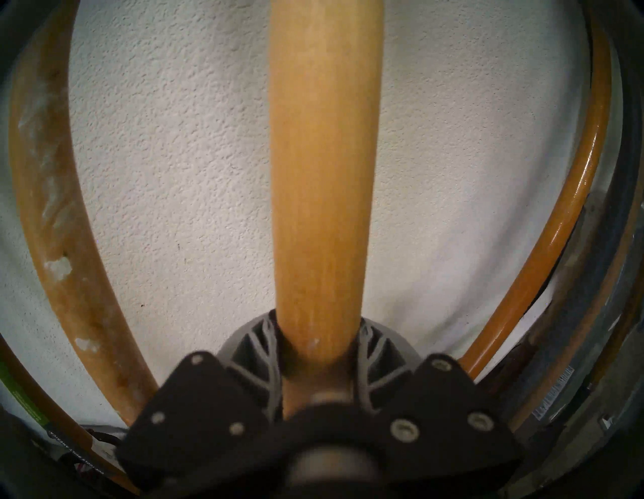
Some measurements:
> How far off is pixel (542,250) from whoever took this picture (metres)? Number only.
0.178
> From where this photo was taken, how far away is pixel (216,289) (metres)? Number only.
0.248
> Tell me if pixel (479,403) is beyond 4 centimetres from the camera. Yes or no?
Yes
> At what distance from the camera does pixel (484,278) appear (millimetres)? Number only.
388
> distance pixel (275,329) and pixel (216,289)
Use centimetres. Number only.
16.8
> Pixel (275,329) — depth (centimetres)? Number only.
10.6
